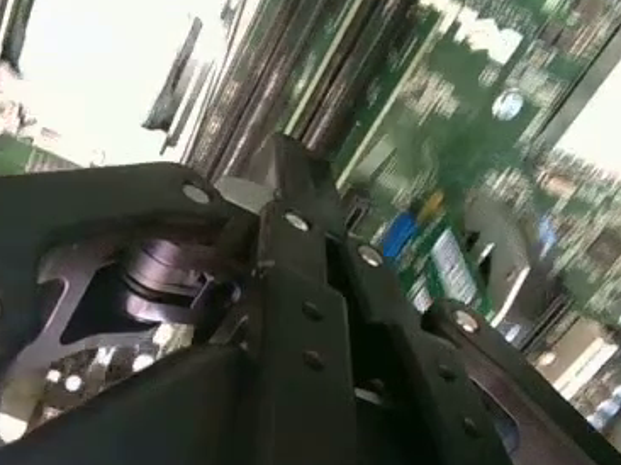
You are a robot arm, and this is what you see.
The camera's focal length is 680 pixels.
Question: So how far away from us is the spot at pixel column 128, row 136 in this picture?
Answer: 21.1 cm

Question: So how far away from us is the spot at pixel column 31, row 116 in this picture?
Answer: 20.8 cm

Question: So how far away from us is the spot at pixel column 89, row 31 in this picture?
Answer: 19.2 cm

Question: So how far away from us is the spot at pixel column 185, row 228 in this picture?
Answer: 11.3 cm

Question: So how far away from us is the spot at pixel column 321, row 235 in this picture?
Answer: 13.1 cm

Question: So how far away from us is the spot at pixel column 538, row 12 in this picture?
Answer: 20.0 cm

